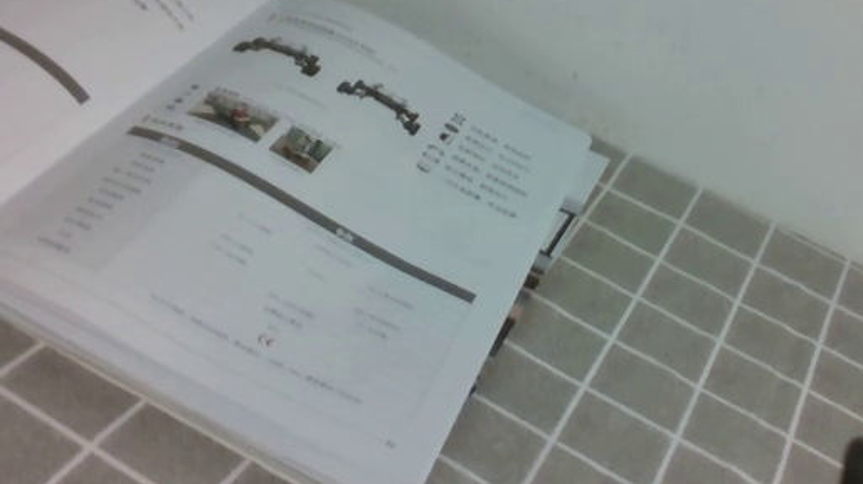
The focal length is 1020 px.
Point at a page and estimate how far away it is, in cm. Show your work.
Position in the image: (315, 232)
Edges: (135, 123), (505, 316)
Apparent span = √((505 − 135)² + (316 − 123)²) = 417 px
Actual span ≈ 19.5 cm
Depth = focal length × actual span / apparent span = 1020 × 19.5 / 417 = 47.7 cm
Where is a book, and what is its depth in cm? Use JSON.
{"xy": [251, 200], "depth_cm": 46.5}
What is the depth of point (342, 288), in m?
0.449
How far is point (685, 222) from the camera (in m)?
0.582
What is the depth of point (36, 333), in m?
0.398
